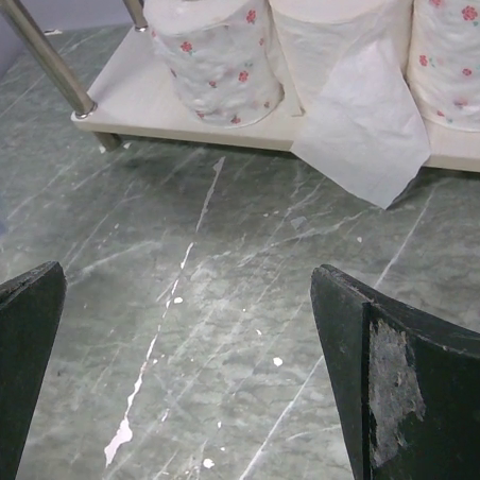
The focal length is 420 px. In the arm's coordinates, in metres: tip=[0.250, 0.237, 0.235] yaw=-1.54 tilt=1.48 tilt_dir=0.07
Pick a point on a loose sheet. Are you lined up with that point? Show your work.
Loose sheet: pixel (364, 130)
Going straight down, the gripper lands at: (300, 395)
Error right in the image: about 0.085 m
Error up in the image: about 0.172 m
Image right, in the arm's axes = (cos(yaw), sin(yaw)) = (cos(-1.54), sin(-1.54)) = (0.031, -1.000)
Image up, in the arm's axes = (-sin(yaw), cos(yaw)) = (1.000, 0.031)
Move = error right * image right + error up * image up = 0.085 * (0.031, -1.000) + 0.172 * (1.000, 0.031) = (0.175, -0.080) m
Goal = tip + move = (0.250, 0.237) + (0.175, -0.080) = (0.425, 0.157) m
Length of the move = sqrt(0.175^2 + (-0.080)^2) = 0.192 m
Lined up (within 0.02 m)? 0.192 >= 0.02, so no
